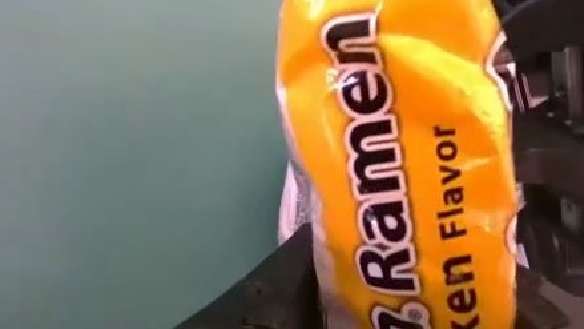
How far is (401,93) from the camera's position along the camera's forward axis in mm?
59

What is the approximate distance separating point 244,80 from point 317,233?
0.08 metres

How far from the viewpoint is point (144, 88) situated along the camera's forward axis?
4.24 inches

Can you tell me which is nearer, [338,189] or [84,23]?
[338,189]

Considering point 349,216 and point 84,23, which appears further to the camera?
point 84,23

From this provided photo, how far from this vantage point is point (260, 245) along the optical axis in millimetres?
129

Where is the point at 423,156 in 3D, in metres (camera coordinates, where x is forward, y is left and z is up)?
(0.059, -0.019, 0.001)

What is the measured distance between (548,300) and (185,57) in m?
0.10

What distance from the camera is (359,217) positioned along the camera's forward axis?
2.50 inches

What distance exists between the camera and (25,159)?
0.09 meters

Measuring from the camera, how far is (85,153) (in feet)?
0.32

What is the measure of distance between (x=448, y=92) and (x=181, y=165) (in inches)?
2.96

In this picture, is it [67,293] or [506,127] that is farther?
[67,293]

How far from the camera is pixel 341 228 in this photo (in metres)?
0.07

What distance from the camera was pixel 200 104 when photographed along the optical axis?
119 millimetres

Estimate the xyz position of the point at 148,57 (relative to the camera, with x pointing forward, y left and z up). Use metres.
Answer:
(0.110, 0.034, 0.026)

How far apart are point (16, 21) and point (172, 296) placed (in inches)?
2.61

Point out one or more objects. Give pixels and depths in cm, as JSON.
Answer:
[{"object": "packet", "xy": [398, 164], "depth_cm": 6.0}]
